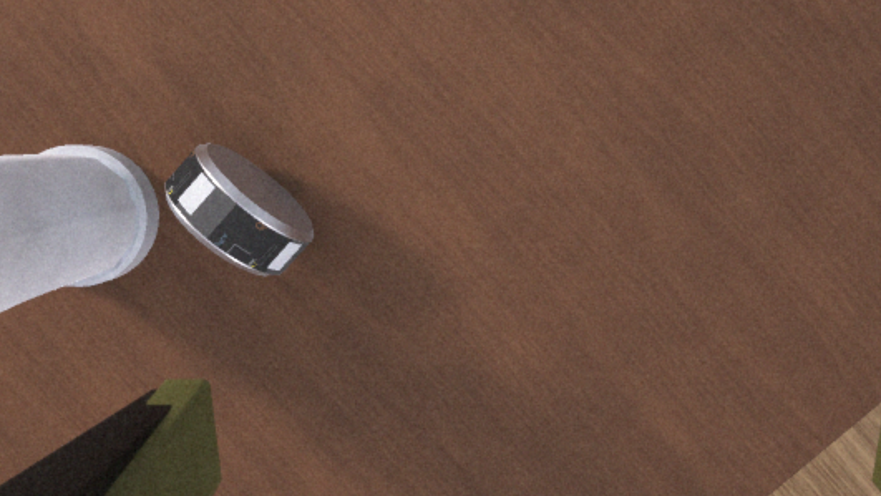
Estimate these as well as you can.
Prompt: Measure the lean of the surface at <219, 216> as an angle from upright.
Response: Roughly 88°.

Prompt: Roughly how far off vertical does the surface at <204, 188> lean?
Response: Roughly 70°.

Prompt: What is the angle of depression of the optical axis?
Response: Roughly 82°.

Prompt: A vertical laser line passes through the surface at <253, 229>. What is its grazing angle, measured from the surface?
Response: Roughly 63°.

